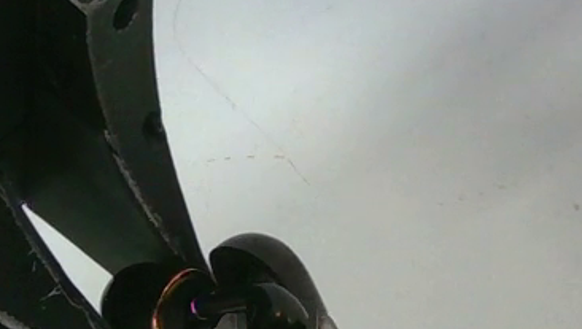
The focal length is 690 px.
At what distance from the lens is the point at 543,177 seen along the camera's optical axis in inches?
19.43

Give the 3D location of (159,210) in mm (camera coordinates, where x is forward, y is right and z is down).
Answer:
(167, -32, 12)

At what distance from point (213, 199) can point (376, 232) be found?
111 mm

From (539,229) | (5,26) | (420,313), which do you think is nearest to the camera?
(5,26)

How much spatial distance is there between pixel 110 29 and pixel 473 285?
370 mm

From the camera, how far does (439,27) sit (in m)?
0.531

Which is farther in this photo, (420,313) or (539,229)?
(539,229)

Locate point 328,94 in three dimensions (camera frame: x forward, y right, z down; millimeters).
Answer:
(494, 26, -48)

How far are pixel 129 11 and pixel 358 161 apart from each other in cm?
34.6

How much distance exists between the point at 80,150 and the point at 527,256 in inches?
14.87

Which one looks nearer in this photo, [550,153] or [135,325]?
[135,325]

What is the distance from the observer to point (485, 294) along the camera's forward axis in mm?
453

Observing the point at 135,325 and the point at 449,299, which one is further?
the point at 449,299

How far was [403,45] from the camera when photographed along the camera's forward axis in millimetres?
519

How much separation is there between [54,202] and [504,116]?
39.0cm

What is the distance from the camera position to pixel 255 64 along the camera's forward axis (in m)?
0.496

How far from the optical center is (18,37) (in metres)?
0.137

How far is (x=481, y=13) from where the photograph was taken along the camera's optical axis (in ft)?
1.776

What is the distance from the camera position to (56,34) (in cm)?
13.8

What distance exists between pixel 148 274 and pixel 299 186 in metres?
0.297

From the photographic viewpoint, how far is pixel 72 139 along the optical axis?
6.34 inches

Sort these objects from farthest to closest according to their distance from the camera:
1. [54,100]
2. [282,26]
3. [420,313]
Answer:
[282,26]
[420,313]
[54,100]

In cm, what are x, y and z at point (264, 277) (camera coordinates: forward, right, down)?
(16.0, -0.6, 2.7)
